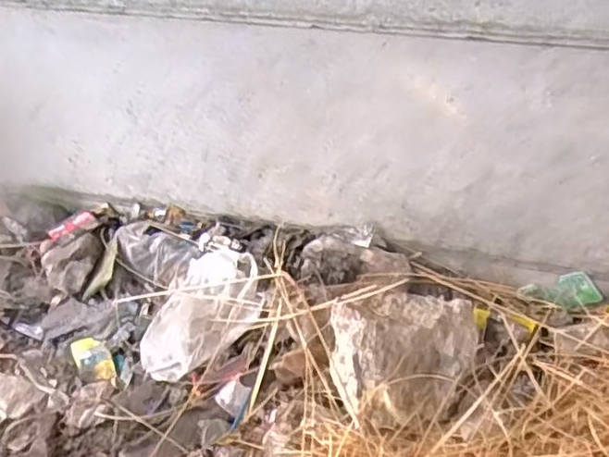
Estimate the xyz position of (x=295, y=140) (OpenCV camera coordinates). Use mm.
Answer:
(-14, -145, 1058)

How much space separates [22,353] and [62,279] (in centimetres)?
16.0

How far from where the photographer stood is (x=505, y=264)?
3.550 ft

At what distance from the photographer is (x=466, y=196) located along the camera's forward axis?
103.0 centimetres

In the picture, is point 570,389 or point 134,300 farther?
point 134,300

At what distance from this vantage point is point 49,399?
999 millimetres

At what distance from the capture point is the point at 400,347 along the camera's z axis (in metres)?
0.917

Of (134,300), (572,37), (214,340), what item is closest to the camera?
(572,37)

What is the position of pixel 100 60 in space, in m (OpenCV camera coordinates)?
(-0.342, -0.281, 1.082)

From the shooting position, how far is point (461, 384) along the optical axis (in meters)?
0.932

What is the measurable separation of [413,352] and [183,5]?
60.9 centimetres

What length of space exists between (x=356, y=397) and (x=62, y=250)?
645mm

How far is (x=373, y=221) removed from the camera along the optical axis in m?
1.108

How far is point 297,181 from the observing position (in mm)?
1112

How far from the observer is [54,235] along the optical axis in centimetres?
124.7

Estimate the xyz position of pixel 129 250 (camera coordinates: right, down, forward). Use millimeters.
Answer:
(-324, 40, 1192)

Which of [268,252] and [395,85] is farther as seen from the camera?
[268,252]

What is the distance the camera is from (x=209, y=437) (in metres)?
0.935

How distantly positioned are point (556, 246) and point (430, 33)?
405 mm

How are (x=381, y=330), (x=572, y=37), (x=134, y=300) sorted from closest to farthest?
(x=572, y=37) → (x=381, y=330) → (x=134, y=300)

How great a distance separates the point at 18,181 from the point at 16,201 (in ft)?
0.131

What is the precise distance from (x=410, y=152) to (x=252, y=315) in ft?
1.198

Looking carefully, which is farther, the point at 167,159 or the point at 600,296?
the point at 167,159
